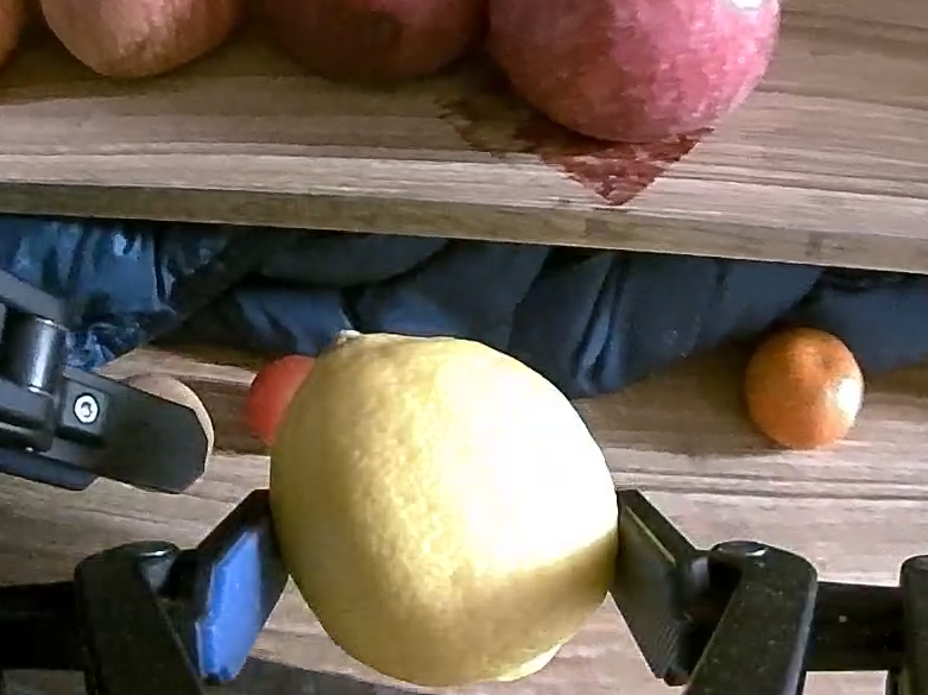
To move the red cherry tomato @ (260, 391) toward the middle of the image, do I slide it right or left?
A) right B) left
A

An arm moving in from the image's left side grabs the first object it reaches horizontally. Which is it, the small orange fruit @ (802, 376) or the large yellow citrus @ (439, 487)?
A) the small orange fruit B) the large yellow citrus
B

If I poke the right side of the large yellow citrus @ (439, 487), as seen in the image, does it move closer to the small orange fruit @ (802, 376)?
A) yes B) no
B

